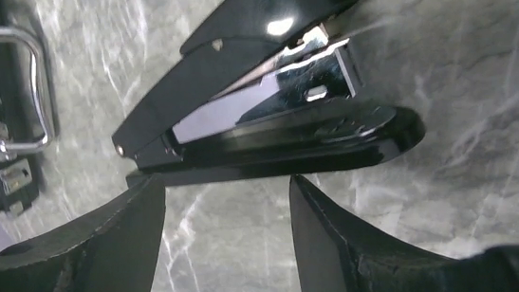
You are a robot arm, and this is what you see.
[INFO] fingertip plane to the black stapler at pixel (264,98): 1.8cm.
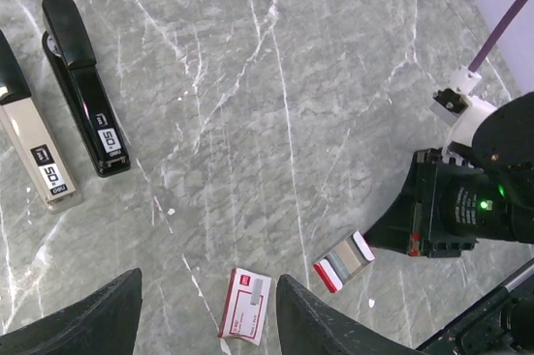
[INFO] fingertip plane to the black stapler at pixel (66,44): 23.5cm.
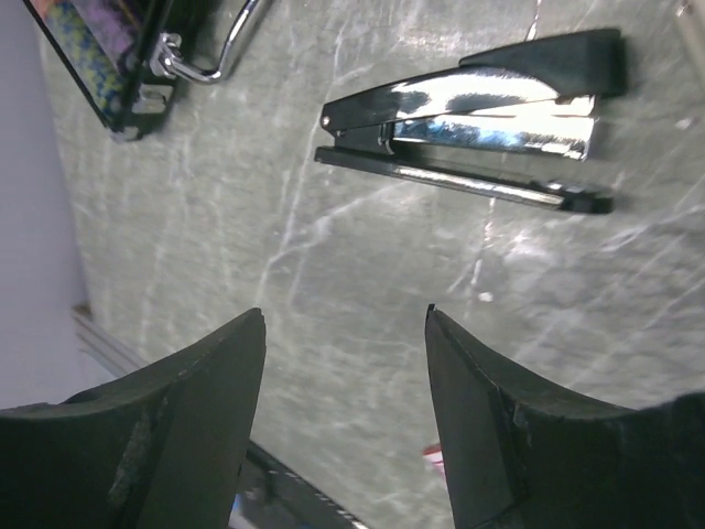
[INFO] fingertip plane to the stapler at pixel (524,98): 8.8cm.
